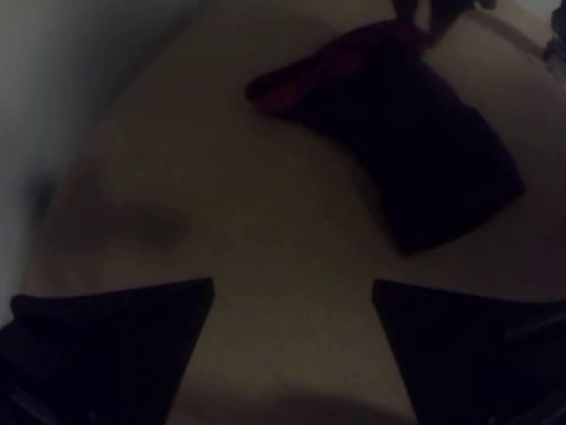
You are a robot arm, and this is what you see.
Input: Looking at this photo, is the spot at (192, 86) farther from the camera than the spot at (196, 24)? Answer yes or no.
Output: No
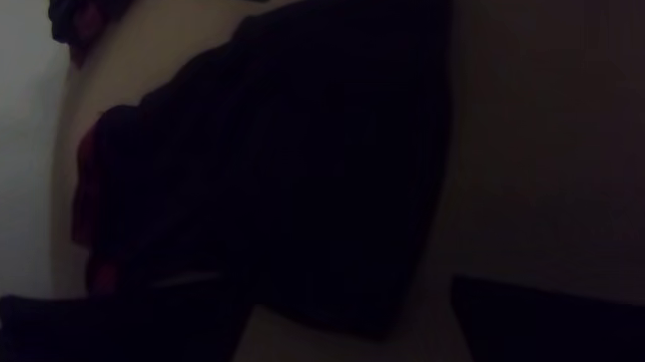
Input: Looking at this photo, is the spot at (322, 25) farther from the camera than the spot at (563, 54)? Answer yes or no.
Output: Yes
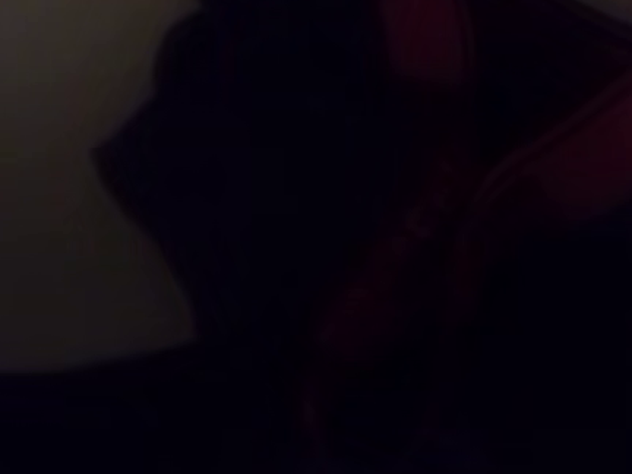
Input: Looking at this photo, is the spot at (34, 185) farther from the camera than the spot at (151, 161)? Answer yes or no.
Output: Yes
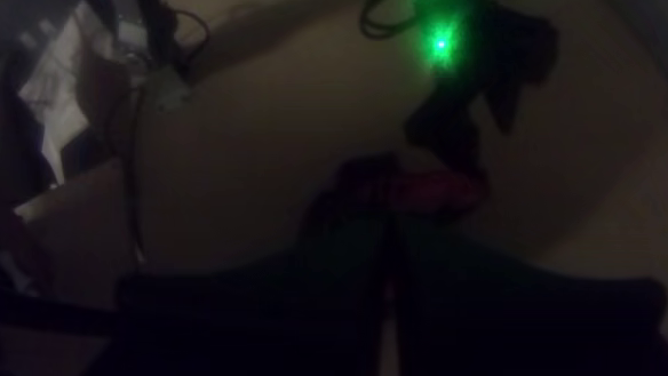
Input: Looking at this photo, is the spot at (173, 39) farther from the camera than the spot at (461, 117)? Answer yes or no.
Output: Yes
